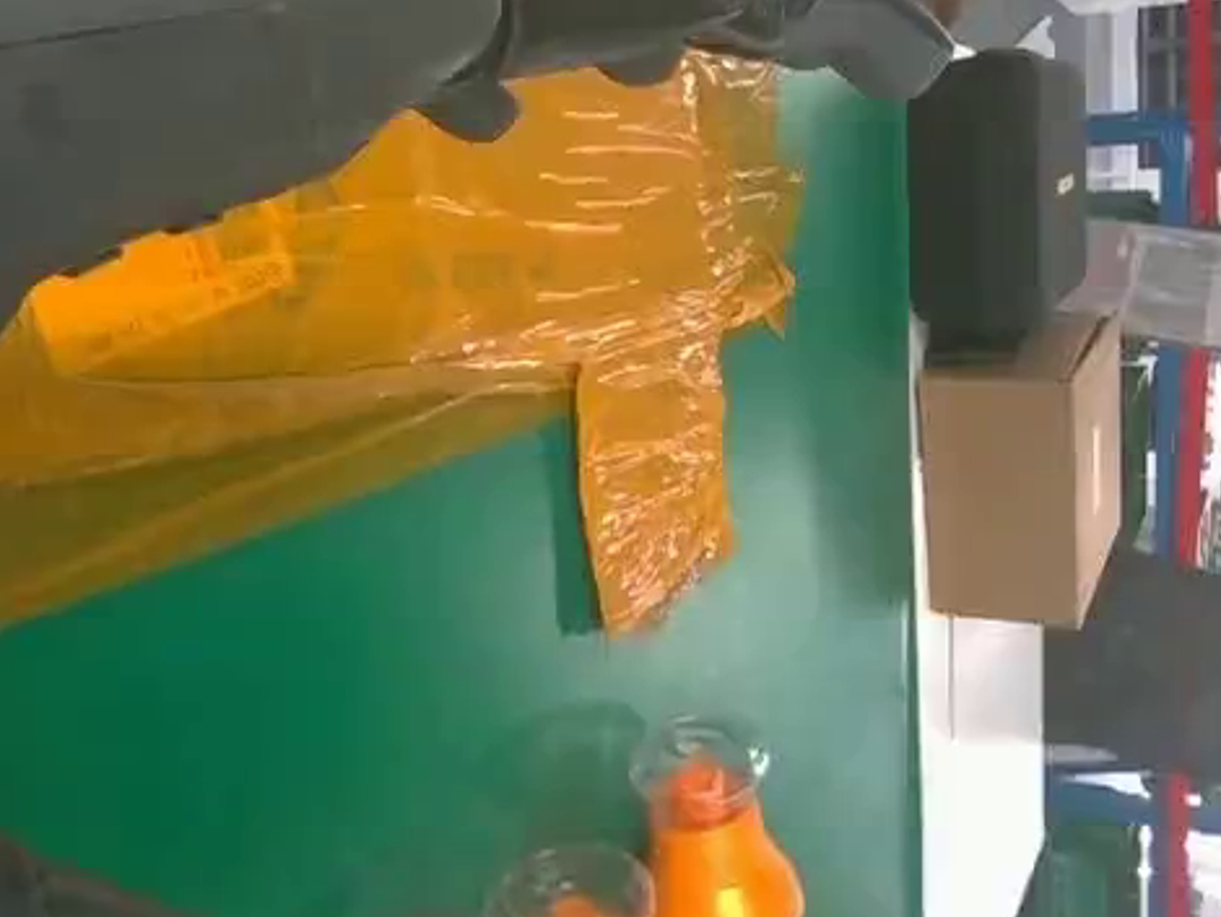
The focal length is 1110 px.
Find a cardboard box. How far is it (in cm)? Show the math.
Pixel: (1022, 435)
Edges: (1020, 354), (1020, 622)
Span in pixels = 622 - 354 = 268 px
Actual span ≈ 21.1 cm
Distance = focal length · actual span / span in pixels = 1110 · 21.1 / 268 = 87.4 cm
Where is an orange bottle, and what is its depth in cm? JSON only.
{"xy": [723, 874], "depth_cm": 47.2}
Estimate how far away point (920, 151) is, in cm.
83.8
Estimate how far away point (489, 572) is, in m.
0.404
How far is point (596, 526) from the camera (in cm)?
45.5
